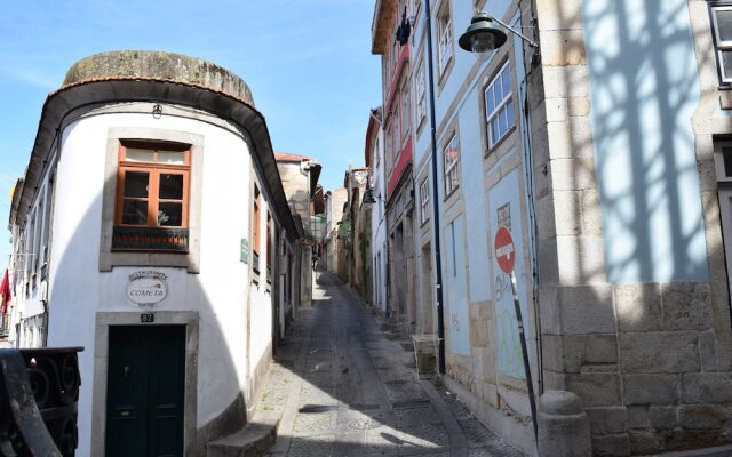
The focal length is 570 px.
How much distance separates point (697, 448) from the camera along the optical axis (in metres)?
5.68

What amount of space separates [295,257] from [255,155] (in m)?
13.8

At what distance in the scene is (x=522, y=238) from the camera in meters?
6.95

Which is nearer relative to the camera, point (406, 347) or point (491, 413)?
point (491, 413)

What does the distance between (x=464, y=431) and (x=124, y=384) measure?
4775 mm

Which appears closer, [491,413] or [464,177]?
[491,413]

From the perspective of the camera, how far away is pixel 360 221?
100 feet

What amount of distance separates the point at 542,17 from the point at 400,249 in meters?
12.6

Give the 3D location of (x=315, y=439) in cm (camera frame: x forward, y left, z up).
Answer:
(822, 73, -305)

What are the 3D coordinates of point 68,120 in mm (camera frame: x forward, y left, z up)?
(8367, 4377, 1588)

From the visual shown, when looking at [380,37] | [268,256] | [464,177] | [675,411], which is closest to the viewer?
[675,411]

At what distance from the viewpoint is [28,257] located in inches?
516

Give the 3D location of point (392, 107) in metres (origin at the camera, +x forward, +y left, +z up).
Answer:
(19.08, -0.90, 4.04)

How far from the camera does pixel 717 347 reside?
19.0 ft

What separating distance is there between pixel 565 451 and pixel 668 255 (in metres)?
2.33

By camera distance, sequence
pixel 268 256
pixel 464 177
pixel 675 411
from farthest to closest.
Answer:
pixel 268 256, pixel 464 177, pixel 675 411

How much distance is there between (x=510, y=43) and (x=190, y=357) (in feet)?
19.6

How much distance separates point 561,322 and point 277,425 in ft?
16.0

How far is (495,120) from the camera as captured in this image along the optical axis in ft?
26.7

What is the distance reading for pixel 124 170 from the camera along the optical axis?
8.15 metres

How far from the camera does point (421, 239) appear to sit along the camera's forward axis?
46.3 feet

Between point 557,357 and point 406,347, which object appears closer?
point 557,357

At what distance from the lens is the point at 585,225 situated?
19.6 ft
